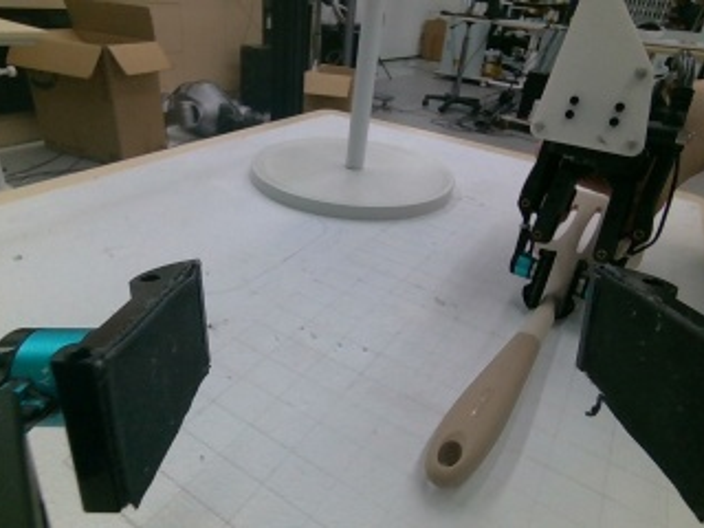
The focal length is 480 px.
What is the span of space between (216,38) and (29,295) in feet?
10.465

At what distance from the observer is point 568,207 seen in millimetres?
309

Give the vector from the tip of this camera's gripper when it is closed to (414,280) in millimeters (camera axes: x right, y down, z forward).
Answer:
(36, 4, 225)

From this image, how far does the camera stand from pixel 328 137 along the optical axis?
0.584 m

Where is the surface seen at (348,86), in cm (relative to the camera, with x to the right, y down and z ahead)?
(-1.9, -96.4, 259.5)

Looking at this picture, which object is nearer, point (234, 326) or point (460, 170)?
point (234, 326)

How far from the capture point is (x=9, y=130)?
216.3cm

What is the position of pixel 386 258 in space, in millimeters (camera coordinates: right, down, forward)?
(25, -4, 362)

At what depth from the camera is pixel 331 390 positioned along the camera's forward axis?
239 millimetres

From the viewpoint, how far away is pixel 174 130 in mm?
2481

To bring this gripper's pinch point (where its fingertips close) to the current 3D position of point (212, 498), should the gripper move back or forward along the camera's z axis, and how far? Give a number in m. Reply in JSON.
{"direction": "forward", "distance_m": 0.071}

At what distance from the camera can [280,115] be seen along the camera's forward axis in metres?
1.506

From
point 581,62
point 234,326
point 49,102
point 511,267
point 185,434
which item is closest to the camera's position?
point 185,434

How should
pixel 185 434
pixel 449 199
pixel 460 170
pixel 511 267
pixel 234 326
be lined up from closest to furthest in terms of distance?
pixel 185 434
pixel 234 326
pixel 511 267
pixel 449 199
pixel 460 170

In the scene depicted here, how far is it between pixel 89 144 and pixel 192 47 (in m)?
1.114

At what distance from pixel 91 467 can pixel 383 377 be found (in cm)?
19.7

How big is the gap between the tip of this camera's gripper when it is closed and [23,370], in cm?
7.2

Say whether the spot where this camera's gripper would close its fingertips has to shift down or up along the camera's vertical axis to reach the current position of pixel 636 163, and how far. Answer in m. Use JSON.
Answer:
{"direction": "up", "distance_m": 0.063}

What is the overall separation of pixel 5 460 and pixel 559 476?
0.704ft

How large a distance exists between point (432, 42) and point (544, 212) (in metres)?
5.220

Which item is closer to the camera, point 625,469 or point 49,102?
point 625,469

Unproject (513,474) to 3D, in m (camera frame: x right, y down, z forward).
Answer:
(0.070, 0.091, 0.206)

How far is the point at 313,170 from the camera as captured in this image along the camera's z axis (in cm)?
47.8

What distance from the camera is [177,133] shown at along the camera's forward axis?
247.7 cm

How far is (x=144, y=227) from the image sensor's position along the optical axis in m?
0.369

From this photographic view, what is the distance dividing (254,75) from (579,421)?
3229mm

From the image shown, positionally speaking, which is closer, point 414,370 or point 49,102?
point 414,370
